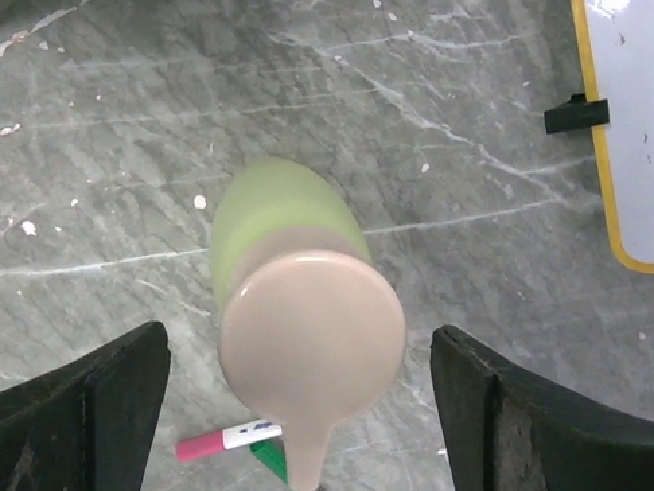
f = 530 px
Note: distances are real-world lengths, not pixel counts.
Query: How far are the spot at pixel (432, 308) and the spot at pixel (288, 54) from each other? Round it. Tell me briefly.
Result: About 0.17 m, straight-line.
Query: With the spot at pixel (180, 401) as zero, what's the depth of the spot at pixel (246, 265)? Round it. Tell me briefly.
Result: Something like -0.18 m.
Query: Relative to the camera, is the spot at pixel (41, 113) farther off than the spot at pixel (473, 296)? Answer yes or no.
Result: No.
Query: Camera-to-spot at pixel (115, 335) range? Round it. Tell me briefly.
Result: About 0.31 m.
